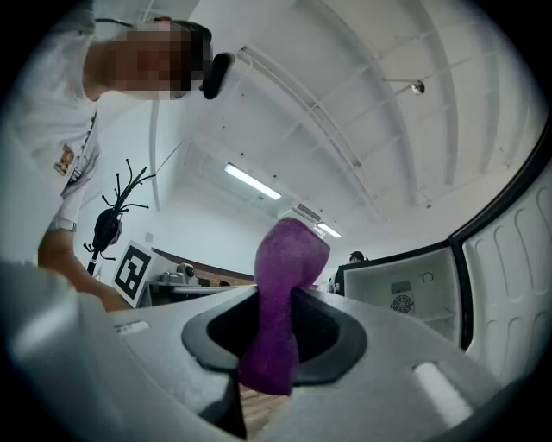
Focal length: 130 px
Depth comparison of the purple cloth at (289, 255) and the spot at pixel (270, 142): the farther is the spot at pixel (270, 142).
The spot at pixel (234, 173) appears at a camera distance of 7 feet.
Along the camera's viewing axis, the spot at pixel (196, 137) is 6 feet out.
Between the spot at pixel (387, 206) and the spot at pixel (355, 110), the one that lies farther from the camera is the spot at pixel (387, 206).
